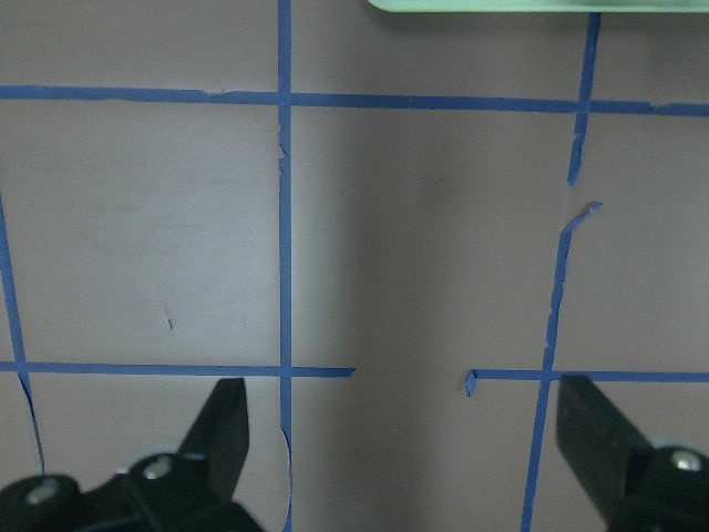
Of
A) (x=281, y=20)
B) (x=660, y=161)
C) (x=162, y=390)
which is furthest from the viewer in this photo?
(x=162, y=390)

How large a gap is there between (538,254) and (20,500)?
418mm

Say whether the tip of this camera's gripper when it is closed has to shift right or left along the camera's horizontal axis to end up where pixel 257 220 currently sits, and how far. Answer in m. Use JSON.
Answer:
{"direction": "left", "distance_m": 0.100}

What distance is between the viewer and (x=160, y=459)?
101 millimetres

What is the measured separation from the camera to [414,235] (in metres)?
0.44

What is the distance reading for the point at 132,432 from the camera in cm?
48.9

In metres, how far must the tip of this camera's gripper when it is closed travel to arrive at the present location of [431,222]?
0.29

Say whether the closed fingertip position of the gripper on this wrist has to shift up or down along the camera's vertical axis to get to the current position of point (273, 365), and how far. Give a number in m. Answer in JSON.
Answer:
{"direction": "down", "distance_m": 0.054}

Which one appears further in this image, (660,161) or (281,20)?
(660,161)

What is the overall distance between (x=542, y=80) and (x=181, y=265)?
33.2 cm

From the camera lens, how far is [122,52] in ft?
1.31

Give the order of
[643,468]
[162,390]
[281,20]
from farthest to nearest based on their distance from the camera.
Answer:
[162,390], [281,20], [643,468]

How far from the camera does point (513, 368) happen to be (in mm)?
477

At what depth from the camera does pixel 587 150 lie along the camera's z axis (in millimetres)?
423

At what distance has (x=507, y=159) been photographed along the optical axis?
0.42 meters

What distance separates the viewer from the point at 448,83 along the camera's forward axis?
0.41m

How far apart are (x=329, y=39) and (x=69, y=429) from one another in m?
0.42

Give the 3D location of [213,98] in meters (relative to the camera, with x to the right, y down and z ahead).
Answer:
(-0.118, -0.130, 0.409)

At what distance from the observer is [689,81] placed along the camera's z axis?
1.340 feet

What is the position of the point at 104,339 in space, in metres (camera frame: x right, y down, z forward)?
(-0.231, 0.068, 0.462)

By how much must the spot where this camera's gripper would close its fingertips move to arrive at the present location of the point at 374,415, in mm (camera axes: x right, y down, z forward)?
(-1, 104, 329)

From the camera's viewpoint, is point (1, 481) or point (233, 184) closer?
point (233, 184)

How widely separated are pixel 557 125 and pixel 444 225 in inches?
4.72

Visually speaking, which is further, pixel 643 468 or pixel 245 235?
pixel 245 235

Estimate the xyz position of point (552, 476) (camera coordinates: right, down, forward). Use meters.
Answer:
(0.186, 0.209, 0.510)

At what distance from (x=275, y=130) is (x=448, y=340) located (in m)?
0.24

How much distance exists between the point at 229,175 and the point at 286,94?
0.261 ft
